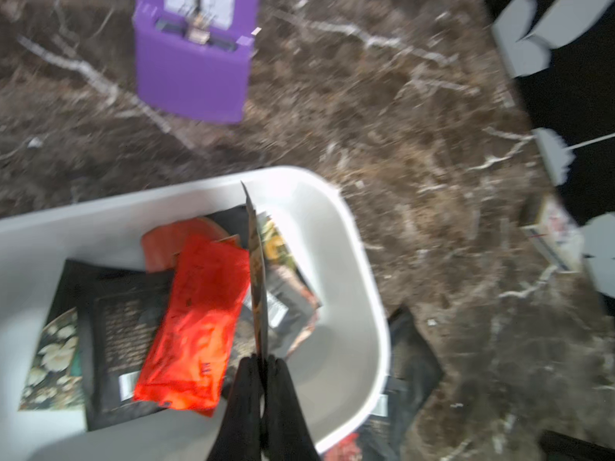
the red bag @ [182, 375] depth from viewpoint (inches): 6.6
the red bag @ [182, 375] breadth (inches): 1.9
